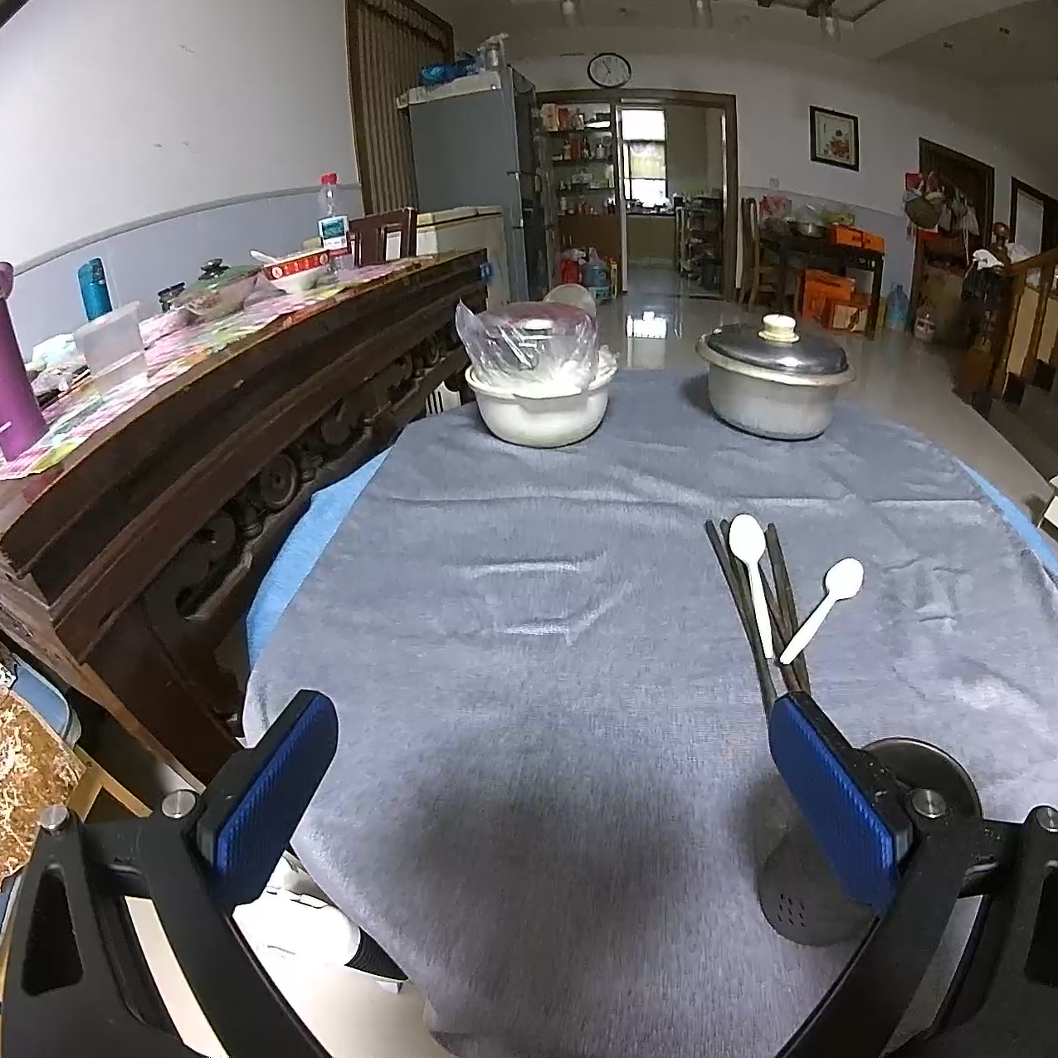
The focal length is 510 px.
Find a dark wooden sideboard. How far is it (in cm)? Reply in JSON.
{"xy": [124, 561], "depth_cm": 27.6}
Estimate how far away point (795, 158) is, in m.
3.096
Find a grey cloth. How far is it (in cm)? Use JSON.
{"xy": [552, 801], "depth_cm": 26.9}
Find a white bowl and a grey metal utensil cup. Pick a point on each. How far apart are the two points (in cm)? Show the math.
White bowl: at (566, 419), depth ≈ 56.3 cm
Grey metal utensil cup: at (801, 899), depth ≈ 17.1 cm
Gap across the image ≈ 32.1 cm
Depth gap = 56.3 - 17.1 = 39.2 cm
Distance = sqrt(gap across the image^2 + depth gap^2) = sqrt(32.1^2 + 39.2^2) = 50.7 cm
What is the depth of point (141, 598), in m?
0.298
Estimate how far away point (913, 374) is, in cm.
263.0
